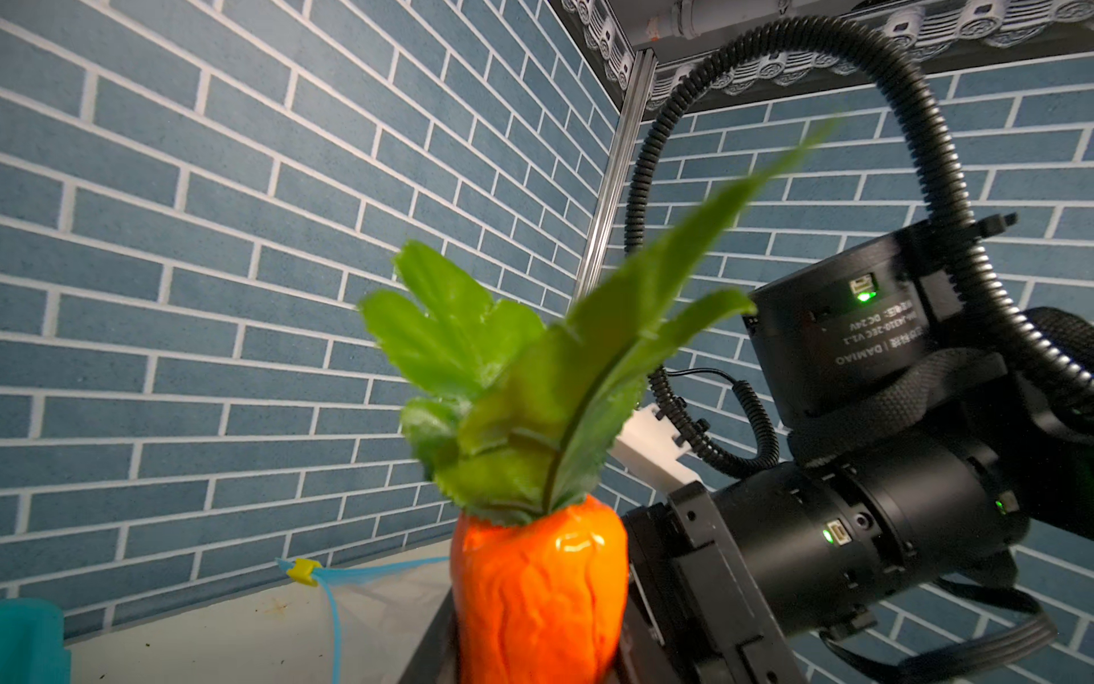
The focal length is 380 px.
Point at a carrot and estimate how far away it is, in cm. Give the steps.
Pixel: (541, 575)
Endpoints: (453, 589), (626, 589)
Span in pixels = 626 − 453 = 173 px
Physical span ≈ 3.1 cm
Depth = focal length × physical span ÷ span in pixels = 380 × 3.1 ÷ 173 = 6.8 cm
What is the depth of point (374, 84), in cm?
43.9
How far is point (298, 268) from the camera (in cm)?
43.4
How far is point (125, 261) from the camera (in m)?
0.335
